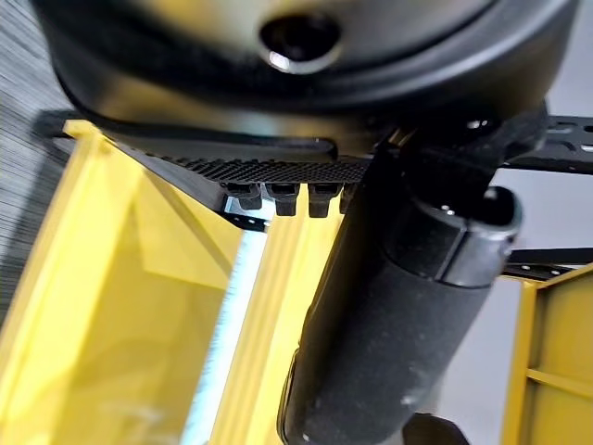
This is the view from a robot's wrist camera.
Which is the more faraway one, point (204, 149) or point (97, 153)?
point (97, 153)
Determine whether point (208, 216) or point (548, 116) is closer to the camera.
point (548, 116)
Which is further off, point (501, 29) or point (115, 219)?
point (115, 219)
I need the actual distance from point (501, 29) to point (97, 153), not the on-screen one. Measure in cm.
55.7 cm
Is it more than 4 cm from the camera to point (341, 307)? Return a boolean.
true
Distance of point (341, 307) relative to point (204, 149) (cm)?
5.3 cm
